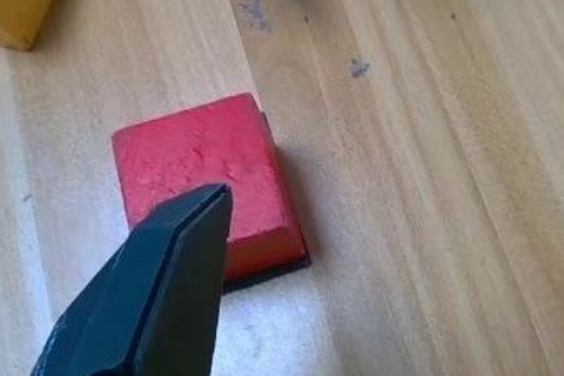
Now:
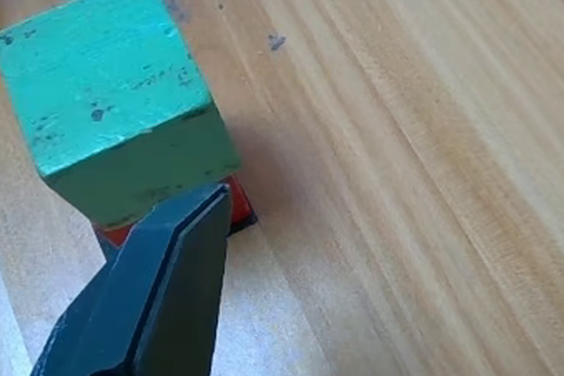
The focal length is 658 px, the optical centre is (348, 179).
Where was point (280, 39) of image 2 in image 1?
[363, 65]
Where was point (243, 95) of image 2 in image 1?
[316, 123]
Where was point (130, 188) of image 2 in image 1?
hidden
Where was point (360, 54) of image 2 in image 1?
[447, 96]
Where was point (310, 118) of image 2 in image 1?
[383, 161]
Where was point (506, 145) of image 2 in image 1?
out of view
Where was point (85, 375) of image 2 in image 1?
on the gripper
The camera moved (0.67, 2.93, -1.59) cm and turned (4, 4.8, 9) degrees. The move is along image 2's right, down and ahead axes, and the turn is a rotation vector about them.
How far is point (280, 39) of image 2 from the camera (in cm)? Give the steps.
In image 1: (363, 65)
Lens distortion: small
Without the rotation = (363, 65) rotated by (-4, -4.8, -9) degrees = (294, 115)
Disparity in y = 115 - 39 = 76 px
Pixels from centre = 115 - 179 = -64 px
Depth = (focal length · move down - pixels from centre · move ahead) / disparity = (658 · 2.93 - (-64) · (-1.59)) / 76 = (1927.94 - 101.76) / 76 = 1826.18 / 76 = 24.0 cm
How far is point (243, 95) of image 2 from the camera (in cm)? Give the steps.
In image 1: (316, 123)
Lens distortion: small
Without the rotation = (316, 123) rotated by (-4, -4.8, -9) degrees = (256, 179)
Disparity in y = 179 - 95 = 84 px
Pixels from centre = 179 - 179 = 0 px
Depth = (focal length · move down - pixels from centre · move ahead) / disparity = (658 · 2.93 - 0 · (-1.59)) / 84 = (1927.94 - 0) / 84 = 1927.94 / 84 = 23.0 cm
